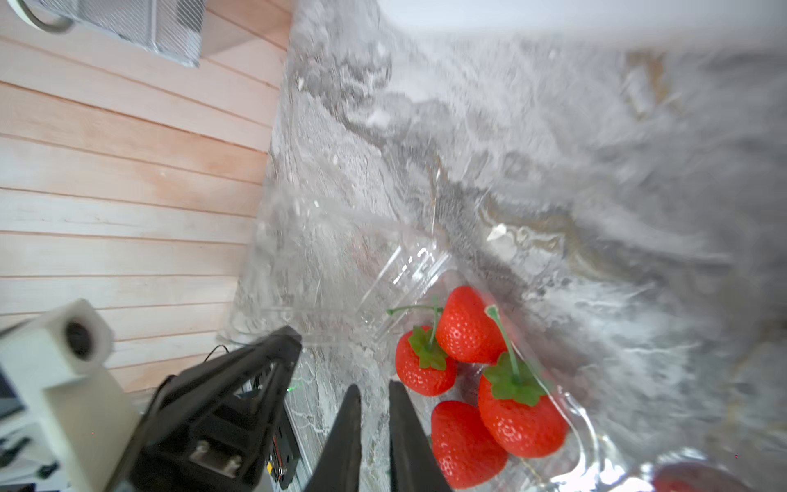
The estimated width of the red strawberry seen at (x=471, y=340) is 0.032m.
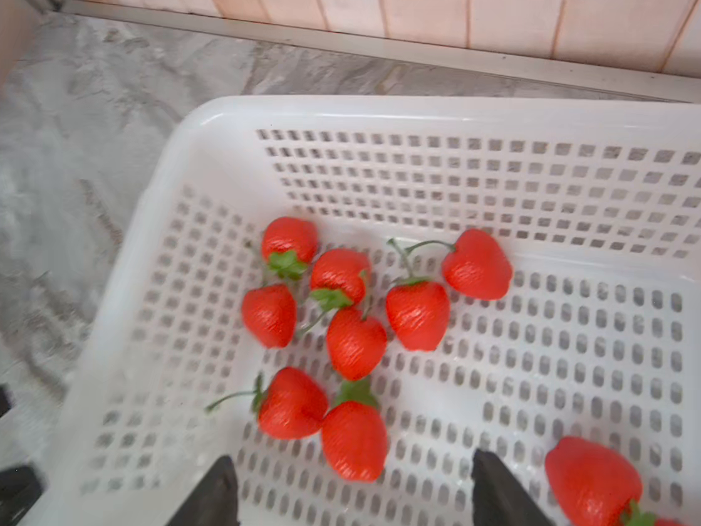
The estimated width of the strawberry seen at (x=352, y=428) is 0.038m.
